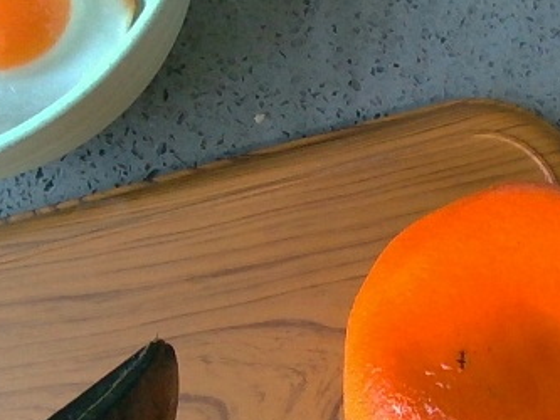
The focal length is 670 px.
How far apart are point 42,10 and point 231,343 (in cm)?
9.9

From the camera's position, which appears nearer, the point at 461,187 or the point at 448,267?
the point at 448,267

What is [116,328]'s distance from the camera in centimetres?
17.6

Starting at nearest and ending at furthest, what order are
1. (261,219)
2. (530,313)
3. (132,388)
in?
1. (132,388)
2. (530,313)
3. (261,219)

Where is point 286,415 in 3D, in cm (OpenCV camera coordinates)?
(0.2, 5.1, 16.7)

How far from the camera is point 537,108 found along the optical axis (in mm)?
191

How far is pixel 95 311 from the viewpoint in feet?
0.584

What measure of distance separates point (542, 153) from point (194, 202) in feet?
0.310

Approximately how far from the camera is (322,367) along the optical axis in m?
0.169

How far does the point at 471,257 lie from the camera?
11.7 centimetres

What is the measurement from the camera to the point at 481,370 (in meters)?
0.107

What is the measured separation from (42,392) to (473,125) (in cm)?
13.1

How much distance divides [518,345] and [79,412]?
0.223 feet

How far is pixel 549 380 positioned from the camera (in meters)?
0.104

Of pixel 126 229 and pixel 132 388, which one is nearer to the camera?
pixel 132 388

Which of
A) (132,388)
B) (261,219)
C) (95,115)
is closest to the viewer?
(132,388)

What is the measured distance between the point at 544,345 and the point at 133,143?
132 millimetres

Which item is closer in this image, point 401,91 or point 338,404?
point 338,404

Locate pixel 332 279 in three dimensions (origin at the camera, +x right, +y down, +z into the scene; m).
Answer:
(0.014, 0.018, 0.174)

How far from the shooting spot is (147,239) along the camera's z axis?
0.181 metres

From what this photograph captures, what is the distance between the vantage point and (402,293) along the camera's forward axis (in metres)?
0.120

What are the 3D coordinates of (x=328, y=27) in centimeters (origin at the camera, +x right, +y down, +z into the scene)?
(1.5, -5.5, 20.3)

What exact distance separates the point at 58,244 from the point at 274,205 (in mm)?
57
